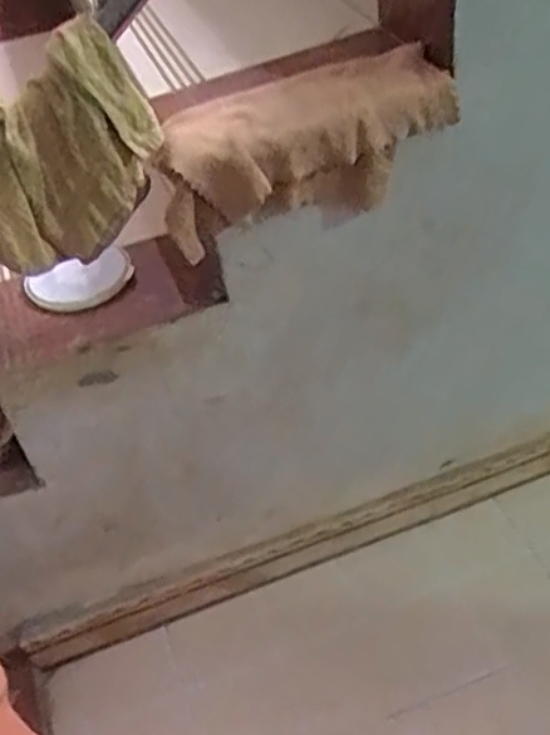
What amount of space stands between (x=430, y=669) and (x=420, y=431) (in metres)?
0.349

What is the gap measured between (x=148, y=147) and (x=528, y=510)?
1.183 m

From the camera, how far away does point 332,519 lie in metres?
1.138

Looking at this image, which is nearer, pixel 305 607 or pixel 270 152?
pixel 270 152

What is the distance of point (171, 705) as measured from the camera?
1.032 m

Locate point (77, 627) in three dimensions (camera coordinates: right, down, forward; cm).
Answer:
(-28.2, 37.0, 104.4)

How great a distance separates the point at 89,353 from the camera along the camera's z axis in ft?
2.596

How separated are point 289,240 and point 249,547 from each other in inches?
19.51

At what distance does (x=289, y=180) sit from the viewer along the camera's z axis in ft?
2.265

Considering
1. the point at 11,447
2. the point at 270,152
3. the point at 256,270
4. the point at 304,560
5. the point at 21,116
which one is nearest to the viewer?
the point at 21,116

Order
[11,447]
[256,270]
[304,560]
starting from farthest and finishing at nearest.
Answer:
1. [304,560]
2. [11,447]
3. [256,270]

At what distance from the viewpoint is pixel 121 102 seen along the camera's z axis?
0.620 meters

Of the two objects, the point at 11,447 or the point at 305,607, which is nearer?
the point at 11,447

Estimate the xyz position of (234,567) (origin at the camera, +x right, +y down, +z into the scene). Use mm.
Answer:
(-60, 294, 1083)

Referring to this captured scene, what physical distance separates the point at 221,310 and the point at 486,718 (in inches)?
26.88

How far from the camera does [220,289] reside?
2.577 ft

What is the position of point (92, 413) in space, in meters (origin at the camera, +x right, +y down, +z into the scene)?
(-0.200, 0.051, 0.807)

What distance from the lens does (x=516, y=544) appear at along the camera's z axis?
3.927 feet

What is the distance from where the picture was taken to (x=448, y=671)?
105.9 cm

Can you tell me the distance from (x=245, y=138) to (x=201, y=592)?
681 millimetres

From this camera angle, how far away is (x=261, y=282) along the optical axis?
0.791 metres

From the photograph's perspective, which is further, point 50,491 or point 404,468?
point 404,468

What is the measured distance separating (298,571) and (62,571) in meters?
0.370
